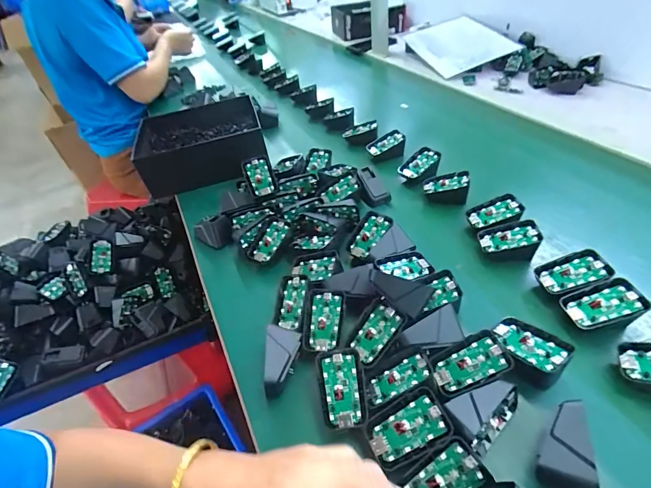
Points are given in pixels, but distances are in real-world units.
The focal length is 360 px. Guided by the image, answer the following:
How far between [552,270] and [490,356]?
0.505 ft

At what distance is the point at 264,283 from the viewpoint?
51.2cm

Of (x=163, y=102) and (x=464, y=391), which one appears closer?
(x=464, y=391)

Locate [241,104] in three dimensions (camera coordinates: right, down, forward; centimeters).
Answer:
(-18.0, -29.6, 76.3)

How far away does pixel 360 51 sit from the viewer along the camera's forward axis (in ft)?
3.620

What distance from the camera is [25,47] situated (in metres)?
1.805

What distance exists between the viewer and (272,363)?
1.178 feet

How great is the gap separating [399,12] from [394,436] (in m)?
1.234

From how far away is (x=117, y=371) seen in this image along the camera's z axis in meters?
0.669

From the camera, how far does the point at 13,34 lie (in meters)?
1.859

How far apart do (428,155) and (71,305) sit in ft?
2.319

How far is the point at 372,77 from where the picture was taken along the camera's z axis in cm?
122.7

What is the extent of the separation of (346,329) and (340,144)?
0.459 meters

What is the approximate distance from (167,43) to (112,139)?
1.091 feet

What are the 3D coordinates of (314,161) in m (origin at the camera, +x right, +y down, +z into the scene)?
(-0.018, -0.144, 0.623)

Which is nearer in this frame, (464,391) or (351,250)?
(464,391)

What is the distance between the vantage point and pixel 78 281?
2.253 ft

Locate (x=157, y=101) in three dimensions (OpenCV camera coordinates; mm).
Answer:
(-477, -406, 1020)

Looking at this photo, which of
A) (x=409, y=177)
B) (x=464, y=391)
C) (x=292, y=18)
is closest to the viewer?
(x=464, y=391)

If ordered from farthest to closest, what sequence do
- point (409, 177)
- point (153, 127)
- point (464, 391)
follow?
point (153, 127) → point (409, 177) → point (464, 391)

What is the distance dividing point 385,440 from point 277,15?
5.575ft

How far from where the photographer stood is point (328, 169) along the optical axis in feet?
1.988

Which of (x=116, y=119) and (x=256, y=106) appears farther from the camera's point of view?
(x=116, y=119)
